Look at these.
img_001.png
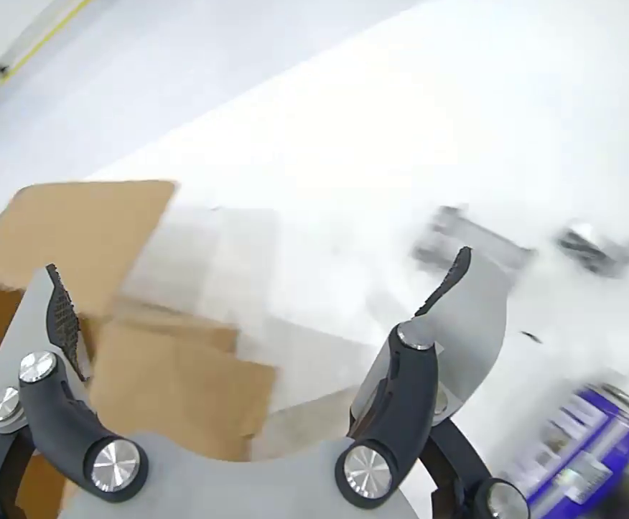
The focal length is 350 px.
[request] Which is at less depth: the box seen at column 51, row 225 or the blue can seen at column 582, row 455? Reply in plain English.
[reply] The blue can sits closer.
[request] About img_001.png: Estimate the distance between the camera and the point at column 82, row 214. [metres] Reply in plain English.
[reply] Somewhere near 0.269 m.
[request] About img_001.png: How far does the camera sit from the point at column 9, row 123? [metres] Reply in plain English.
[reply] I'd estimate 2.309 m.
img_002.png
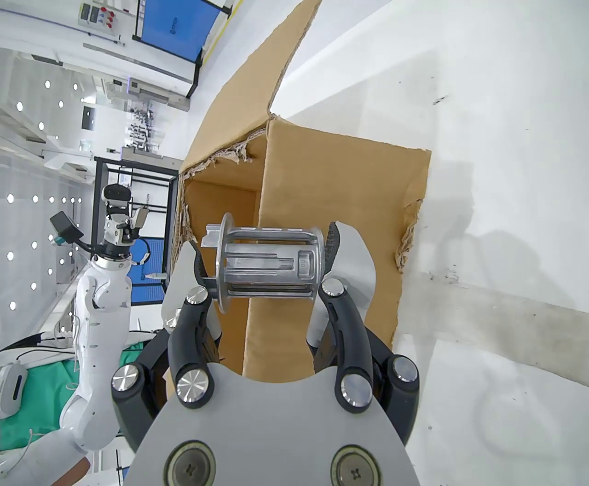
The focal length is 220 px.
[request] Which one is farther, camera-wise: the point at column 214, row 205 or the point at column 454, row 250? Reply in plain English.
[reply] The point at column 214, row 205, I'd say.
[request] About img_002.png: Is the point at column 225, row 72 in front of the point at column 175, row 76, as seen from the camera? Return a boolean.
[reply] true
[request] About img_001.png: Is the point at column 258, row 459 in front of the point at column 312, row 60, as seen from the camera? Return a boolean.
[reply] true
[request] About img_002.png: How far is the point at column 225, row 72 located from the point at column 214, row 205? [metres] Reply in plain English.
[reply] Estimated: 3.217 m.
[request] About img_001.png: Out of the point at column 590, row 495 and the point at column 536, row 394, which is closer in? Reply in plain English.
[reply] The point at column 590, row 495 is closer.
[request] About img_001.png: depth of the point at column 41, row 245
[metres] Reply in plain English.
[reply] Looks like 0.272 m.
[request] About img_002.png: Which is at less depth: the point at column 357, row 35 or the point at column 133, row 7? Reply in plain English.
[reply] The point at column 357, row 35 is nearer the lens.
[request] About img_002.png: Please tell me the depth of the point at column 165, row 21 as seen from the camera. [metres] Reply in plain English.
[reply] Roughly 2.943 m.
